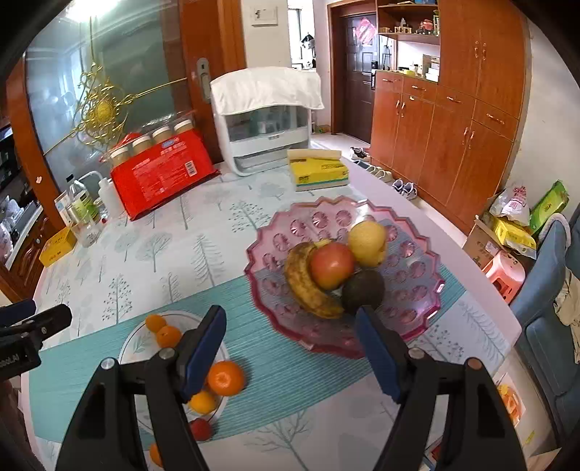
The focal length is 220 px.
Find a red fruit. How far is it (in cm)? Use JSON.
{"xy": [333, 260], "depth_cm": 29.4}
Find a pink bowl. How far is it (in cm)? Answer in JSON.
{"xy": [413, 283], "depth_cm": 28.3}
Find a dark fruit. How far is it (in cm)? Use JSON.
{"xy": [363, 288], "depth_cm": 26.9}
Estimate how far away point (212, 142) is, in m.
0.640
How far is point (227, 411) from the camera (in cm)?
21.4
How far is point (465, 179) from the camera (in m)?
1.222
